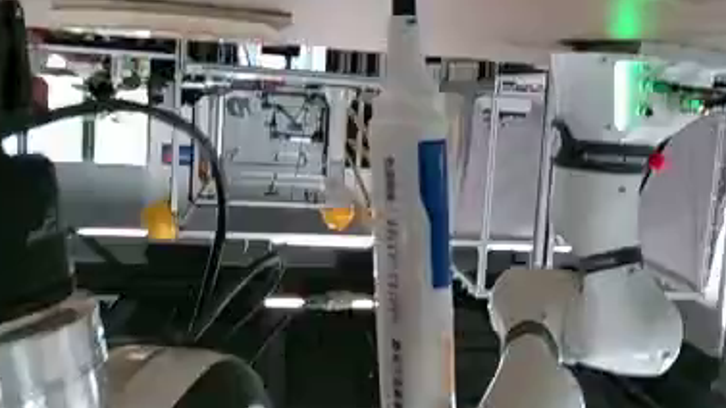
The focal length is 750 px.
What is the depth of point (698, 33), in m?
0.674
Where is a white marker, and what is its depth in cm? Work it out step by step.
Position in the image: (418, 351)
Endpoints: (376, 309), (454, 308)
Span in the image = sqrt((454 - 376)^2 + (309 - 308)^2) = 78 px
Physical span ≈ 1.4 cm
Distance = focal length * physical span / span in the image = 750 * 1.4 / 78 = 13.5 cm
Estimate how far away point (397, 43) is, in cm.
13.4
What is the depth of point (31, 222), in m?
0.273
